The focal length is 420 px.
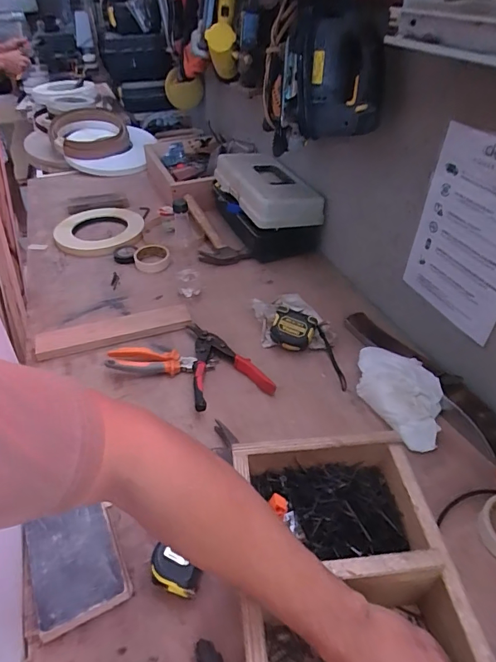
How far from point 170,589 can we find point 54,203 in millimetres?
1230

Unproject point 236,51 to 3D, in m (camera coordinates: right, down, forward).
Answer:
(-0.029, -0.712, 1.079)

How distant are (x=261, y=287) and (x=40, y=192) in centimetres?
92.2

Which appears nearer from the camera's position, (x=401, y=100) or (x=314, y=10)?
(x=401, y=100)

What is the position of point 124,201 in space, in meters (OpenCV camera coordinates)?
(-0.378, -0.395, 1.288)

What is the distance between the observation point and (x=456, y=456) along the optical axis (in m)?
0.647

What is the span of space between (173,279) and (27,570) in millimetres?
652

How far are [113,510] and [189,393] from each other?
8.91 inches

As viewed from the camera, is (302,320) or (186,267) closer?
(302,320)

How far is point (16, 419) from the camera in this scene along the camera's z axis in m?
0.229

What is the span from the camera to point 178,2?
54.82 inches

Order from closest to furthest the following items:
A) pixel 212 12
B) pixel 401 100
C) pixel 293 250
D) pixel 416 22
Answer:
pixel 416 22 → pixel 401 100 → pixel 293 250 → pixel 212 12

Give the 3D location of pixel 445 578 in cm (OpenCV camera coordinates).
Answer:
(19.3, 24.2, 41.3)

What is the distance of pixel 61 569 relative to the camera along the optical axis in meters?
0.508

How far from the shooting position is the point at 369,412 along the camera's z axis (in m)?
0.705

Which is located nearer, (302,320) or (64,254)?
(302,320)

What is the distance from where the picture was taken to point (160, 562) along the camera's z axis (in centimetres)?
49.5

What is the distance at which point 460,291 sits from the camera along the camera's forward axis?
2.302 feet

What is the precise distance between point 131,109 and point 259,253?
1.328 m

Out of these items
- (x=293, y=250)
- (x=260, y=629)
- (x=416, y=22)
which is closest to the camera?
(x=260, y=629)

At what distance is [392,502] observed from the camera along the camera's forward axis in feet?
1.691

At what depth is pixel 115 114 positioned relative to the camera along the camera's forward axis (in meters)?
1.928

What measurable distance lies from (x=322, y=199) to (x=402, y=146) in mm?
314
